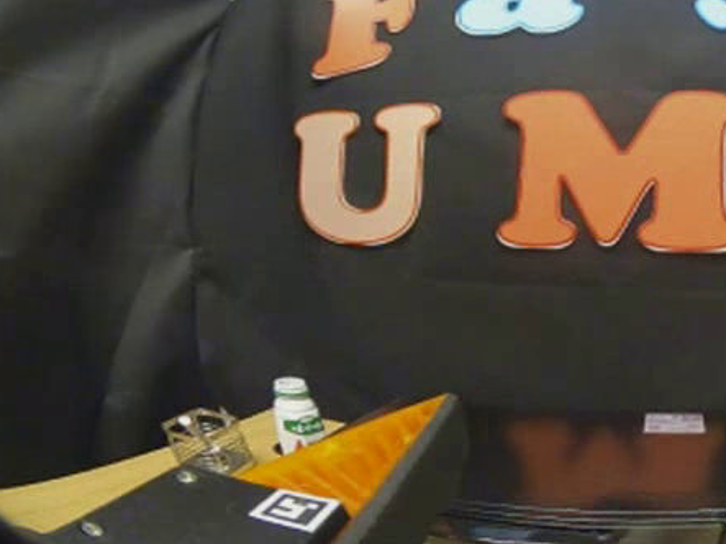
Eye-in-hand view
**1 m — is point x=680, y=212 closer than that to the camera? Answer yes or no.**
Yes.

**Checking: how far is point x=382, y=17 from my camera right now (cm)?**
84.2

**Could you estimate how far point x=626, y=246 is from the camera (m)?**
0.659

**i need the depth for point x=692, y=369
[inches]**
24.7

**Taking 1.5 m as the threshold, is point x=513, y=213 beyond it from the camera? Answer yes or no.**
No.

